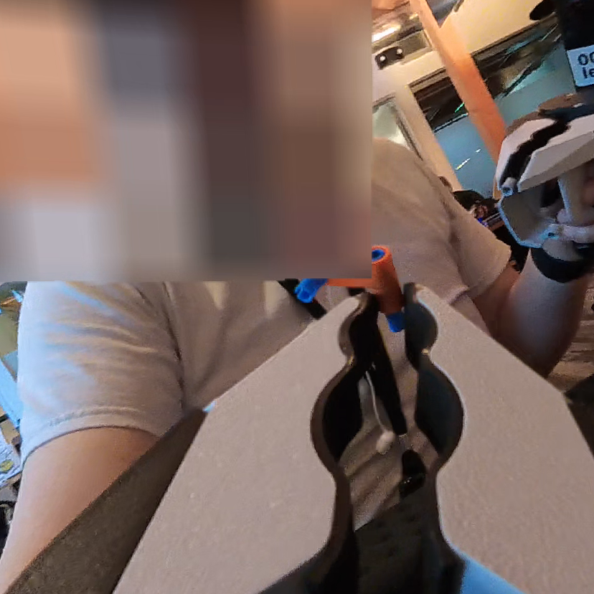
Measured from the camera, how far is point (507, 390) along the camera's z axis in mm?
93

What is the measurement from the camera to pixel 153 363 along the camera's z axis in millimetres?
440

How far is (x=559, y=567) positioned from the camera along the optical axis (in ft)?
0.21

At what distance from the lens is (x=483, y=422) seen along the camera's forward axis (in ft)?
0.28

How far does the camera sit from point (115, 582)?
2.76 inches

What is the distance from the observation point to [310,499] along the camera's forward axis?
0.08 meters

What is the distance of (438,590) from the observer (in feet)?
0.22

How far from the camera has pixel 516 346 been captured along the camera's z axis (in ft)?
1.80

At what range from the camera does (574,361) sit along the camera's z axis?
2.59m
